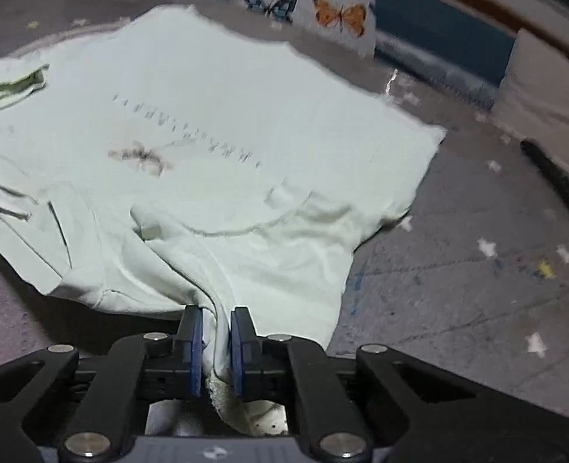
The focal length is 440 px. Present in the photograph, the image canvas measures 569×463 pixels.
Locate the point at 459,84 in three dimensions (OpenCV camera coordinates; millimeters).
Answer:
(803, -633, 1746)

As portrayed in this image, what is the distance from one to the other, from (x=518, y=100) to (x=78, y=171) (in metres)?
1.80

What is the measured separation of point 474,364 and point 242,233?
6.44 inches

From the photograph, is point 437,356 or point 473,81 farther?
point 473,81

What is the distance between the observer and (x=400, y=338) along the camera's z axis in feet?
0.78

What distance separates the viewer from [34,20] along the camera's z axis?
427 millimetres

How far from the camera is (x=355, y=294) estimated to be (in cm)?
25.2

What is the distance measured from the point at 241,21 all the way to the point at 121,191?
46.3 centimetres

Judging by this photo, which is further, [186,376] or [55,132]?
[55,132]

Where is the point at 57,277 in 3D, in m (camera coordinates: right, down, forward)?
(-0.091, 0.020, 0.158)

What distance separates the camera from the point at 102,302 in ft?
0.49

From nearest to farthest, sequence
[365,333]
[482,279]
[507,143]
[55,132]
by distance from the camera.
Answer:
[365,333] → [55,132] → [482,279] → [507,143]

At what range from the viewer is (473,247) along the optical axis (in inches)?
13.06

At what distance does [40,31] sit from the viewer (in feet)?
1.32

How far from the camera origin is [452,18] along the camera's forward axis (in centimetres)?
163.2

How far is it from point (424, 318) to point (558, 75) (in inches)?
69.17

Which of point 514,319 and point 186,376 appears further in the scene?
point 514,319

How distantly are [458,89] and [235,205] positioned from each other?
182.1 centimetres

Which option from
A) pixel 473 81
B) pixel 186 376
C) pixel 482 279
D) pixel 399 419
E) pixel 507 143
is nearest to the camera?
pixel 399 419

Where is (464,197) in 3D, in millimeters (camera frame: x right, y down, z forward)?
(173, -30, 388)

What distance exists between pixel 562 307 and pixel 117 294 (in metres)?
0.35

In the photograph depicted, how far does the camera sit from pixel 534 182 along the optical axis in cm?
48.6

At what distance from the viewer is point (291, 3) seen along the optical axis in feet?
5.01
